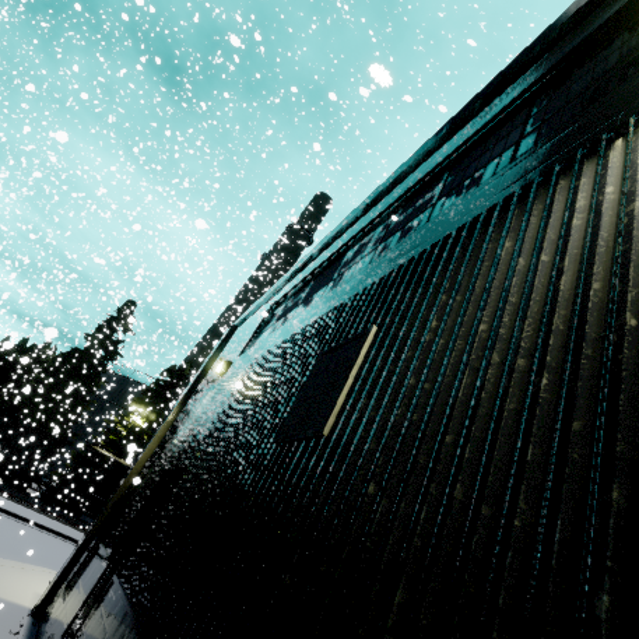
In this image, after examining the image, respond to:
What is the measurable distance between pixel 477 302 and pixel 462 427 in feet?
2.78

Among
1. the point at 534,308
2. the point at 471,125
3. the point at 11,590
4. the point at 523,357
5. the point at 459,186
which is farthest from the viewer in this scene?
the point at 11,590

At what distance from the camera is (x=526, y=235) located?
2.52m

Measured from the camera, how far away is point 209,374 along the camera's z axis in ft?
41.1

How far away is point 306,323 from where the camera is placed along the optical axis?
241 inches

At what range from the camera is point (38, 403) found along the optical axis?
151ft

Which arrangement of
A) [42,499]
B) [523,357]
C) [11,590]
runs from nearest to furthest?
[523,357] < [11,590] < [42,499]

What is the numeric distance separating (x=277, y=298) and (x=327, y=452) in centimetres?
748

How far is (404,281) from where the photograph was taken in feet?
12.6

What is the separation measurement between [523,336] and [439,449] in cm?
66

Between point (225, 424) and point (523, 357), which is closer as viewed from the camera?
point (523, 357)

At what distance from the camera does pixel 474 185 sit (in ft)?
14.0

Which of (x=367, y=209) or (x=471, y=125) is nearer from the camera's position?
(x=471, y=125)

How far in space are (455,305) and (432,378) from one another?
56 cm

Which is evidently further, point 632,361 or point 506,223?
point 506,223

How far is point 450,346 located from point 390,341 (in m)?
0.81

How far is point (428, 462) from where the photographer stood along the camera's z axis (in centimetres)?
207

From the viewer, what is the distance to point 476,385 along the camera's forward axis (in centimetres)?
210

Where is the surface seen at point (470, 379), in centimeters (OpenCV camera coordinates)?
(76, 30, 217)

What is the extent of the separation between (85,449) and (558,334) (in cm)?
4489

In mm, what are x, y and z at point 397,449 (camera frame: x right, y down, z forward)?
(423, 682, 2358)

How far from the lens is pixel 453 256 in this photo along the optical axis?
10.7ft

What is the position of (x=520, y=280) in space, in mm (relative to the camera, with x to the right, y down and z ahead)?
(1088, -210, 2297)
